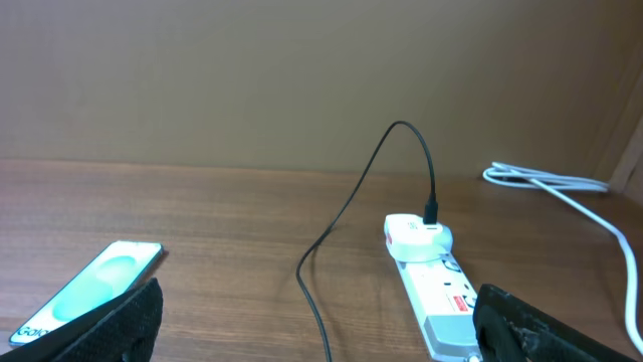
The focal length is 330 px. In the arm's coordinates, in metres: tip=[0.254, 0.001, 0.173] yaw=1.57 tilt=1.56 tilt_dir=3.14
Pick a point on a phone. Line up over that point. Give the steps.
Phone: pixel (91, 287)
Going straight down, the gripper lands: below the picture
Gap right in the picture ~ -0.231 m
Gap up in the picture ~ 0.186 m
Picture right, in the arm's axes = (cos(yaw), sin(yaw)) = (cos(1.57), sin(1.57)) = (0.001, 1.000)
Picture up, in the arm's axes = (-sin(yaw), cos(yaw)) = (-1.000, 0.001)
Move = gap right * picture right + gap up * picture up = -0.231 * (0.001, 1.000) + 0.186 * (-1.000, 0.001) = (-0.186, -0.231) m
Target = tip + move = (0.254, 0.001) + (-0.186, -0.231) = (0.068, -0.230) m
Length of the move = sqrt((-0.186)**2 + (-0.231)**2) = 0.297 m
Lined up to begin with (within 0.02 m)? 0.297 >= 0.02, so no
